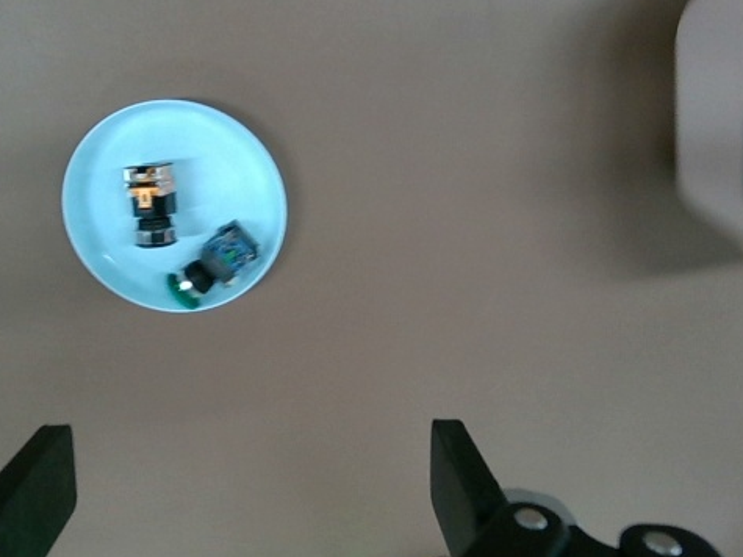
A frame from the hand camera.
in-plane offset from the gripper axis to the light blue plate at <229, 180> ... left 45 mm, then up 54 mm
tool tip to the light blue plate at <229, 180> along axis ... 350 mm
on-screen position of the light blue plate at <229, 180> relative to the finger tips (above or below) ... above
